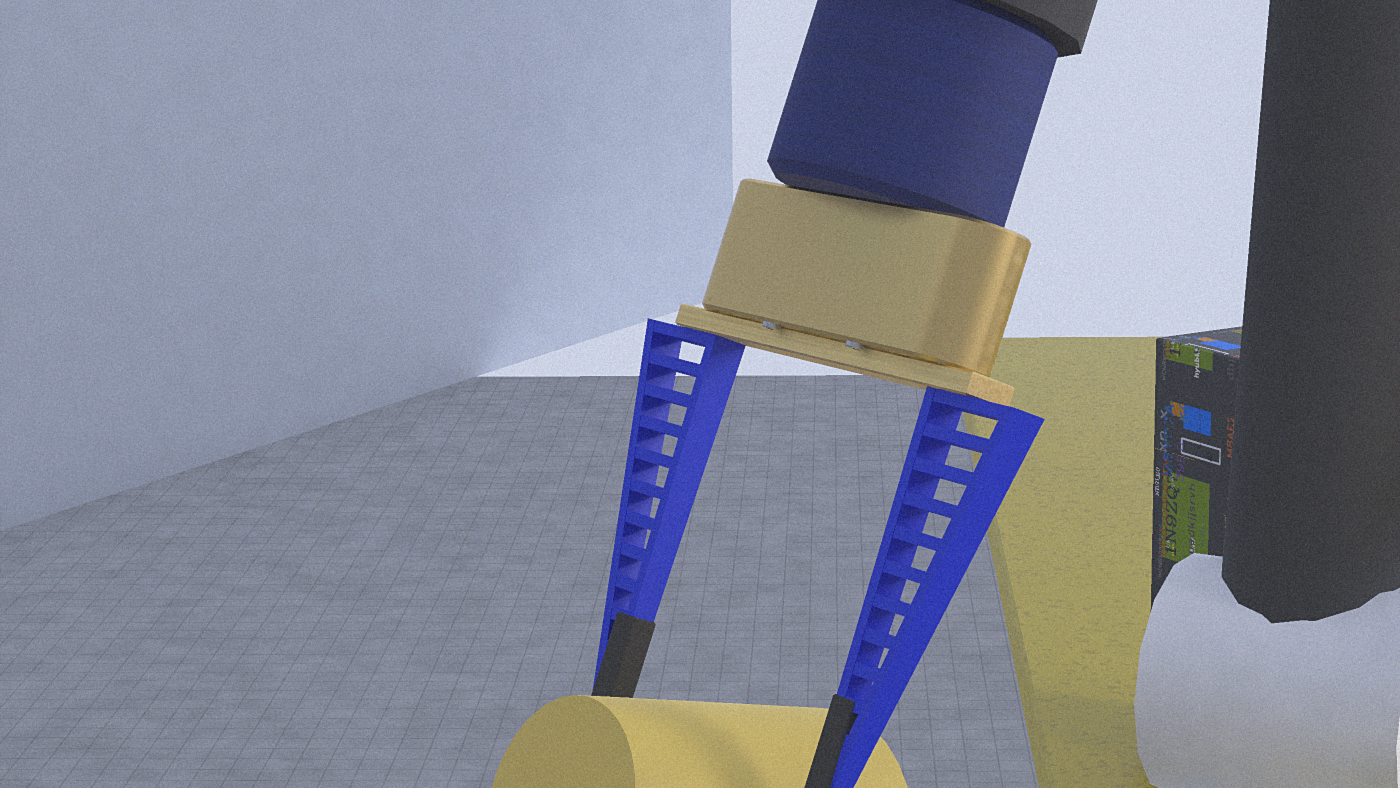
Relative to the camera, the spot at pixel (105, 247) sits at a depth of 463.6 centimetres.
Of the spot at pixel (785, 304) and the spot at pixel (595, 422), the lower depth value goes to the spot at pixel (785, 304).
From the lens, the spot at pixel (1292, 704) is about 112.0 centimetres away.
